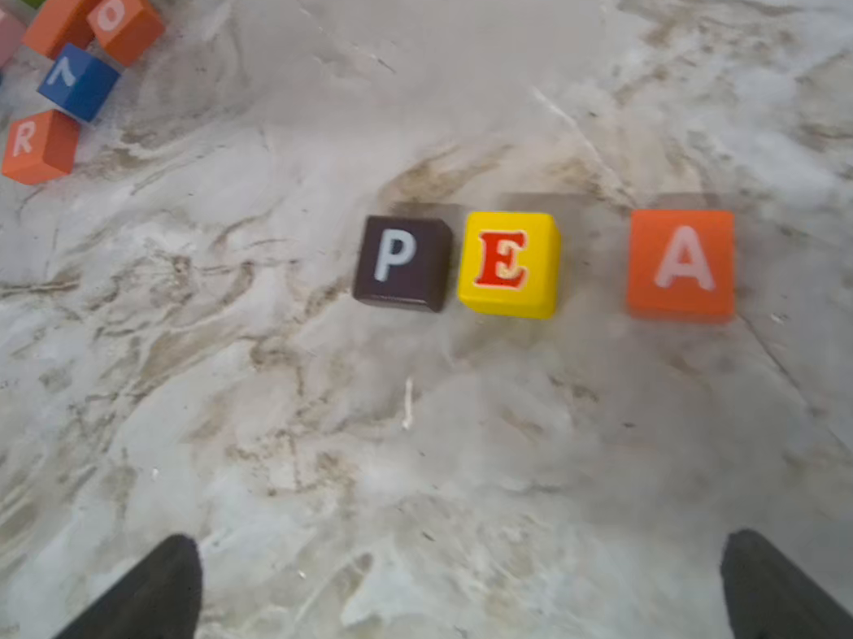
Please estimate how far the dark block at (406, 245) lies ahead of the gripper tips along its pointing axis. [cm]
11.0 cm

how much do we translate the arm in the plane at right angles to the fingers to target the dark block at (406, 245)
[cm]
Left by 2.1 cm / up by 0.4 cm

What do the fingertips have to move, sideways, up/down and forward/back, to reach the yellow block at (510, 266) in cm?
Right by 1.3 cm / up by 0.7 cm / forward by 9.1 cm

